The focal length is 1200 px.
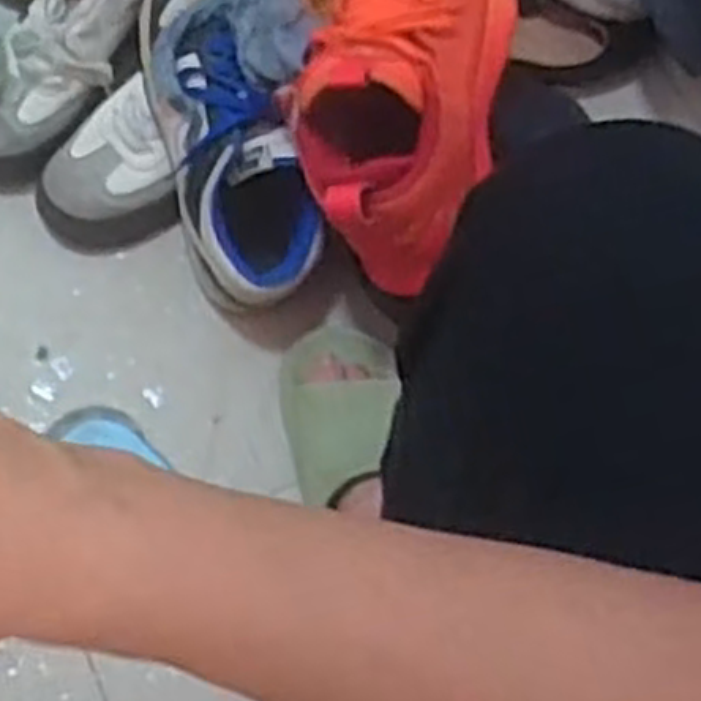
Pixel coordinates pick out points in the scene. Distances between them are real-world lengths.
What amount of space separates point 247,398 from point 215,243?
0.121 m

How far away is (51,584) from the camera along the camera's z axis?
0.249 metres

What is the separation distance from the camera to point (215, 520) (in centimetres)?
26.9

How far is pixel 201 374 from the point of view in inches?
33.72

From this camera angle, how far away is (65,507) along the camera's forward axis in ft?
0.830

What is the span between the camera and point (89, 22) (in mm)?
855

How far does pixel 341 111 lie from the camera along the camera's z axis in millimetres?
759

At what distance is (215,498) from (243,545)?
1.5 cm

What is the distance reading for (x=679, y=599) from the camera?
298 millimetres

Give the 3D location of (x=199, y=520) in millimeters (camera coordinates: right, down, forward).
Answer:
(-34, 37, 267)

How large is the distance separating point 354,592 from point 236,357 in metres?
0.598

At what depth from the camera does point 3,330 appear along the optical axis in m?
0.851

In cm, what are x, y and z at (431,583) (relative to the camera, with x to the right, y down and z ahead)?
(1.7, 5.2, 27.8)

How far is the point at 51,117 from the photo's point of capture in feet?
2.796

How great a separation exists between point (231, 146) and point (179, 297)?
14.6cm

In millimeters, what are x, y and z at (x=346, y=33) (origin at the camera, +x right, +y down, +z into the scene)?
(-2, -197, 736)

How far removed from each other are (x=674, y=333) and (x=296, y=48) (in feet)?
1.368

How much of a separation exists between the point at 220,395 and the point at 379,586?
58.8cm
